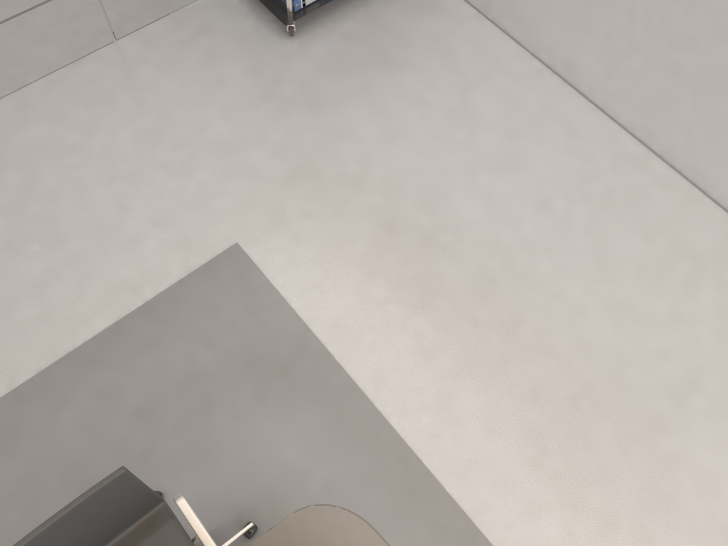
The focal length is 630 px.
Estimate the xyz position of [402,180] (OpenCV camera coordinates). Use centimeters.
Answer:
(20, -49, 332)

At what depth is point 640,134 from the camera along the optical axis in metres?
3.47

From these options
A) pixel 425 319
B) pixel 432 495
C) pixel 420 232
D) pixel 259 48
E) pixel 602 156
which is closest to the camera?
pixel 432 495

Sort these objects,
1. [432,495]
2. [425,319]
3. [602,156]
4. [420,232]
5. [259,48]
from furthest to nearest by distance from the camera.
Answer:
1. [259,48]
2. [602,156]
3. [420,232]
4. [425,319]
5. [432,495]

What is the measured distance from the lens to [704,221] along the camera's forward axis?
10.7 feet

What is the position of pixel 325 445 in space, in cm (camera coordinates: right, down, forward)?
(-16, 73, 268)

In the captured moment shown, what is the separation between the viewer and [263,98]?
3531mm

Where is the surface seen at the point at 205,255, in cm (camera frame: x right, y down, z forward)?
(-77, -8, 307)

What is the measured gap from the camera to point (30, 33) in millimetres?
3301

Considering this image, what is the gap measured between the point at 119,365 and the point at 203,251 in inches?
26.0

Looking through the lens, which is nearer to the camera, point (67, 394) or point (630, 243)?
point (67, 394)

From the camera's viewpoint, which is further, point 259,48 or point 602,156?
point 259,48

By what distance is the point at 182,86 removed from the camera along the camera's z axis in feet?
11.6

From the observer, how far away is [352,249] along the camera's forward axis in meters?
3.12

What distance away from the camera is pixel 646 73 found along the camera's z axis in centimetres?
321

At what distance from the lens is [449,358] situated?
2.89 metres

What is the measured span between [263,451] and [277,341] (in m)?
0.49

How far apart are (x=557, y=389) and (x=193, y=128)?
2.30 m

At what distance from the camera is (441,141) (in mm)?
3441

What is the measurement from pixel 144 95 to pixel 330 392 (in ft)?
6.54

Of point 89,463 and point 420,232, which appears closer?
point 89,463

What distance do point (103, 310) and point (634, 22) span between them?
2.91 metres

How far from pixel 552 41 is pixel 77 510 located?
3273 mm
